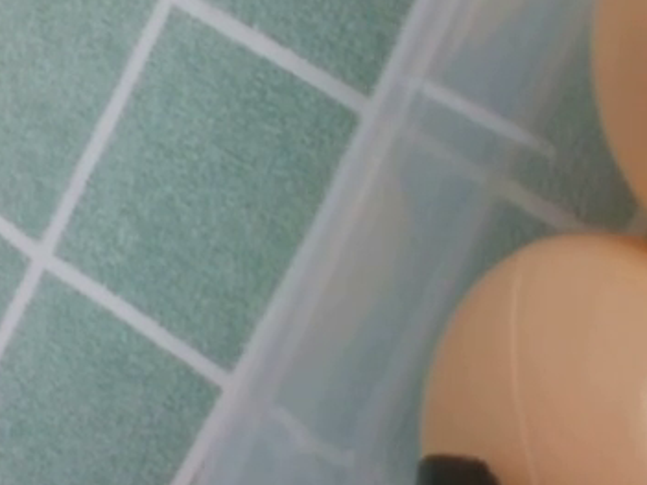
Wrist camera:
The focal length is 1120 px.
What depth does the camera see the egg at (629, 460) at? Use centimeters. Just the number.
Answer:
10.7
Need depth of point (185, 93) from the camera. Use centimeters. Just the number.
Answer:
17.0
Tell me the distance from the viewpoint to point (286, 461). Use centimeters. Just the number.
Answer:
16.4
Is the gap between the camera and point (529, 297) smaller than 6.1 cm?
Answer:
nope
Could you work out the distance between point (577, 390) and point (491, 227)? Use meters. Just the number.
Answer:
0.046
